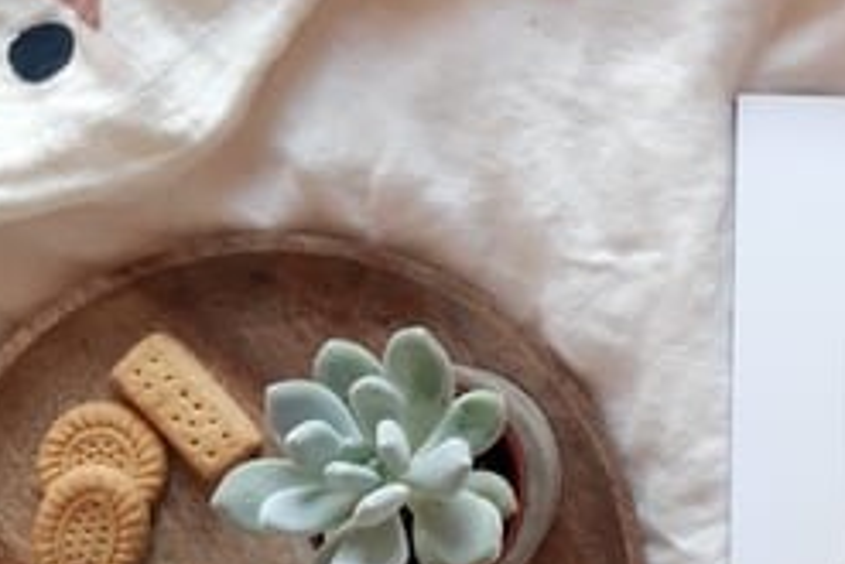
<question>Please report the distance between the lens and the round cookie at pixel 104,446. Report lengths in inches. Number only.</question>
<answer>32.4</answer>
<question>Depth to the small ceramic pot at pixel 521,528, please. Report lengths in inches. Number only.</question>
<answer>31.3</answer>
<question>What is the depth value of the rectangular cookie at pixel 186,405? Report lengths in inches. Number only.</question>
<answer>32.4</answer>
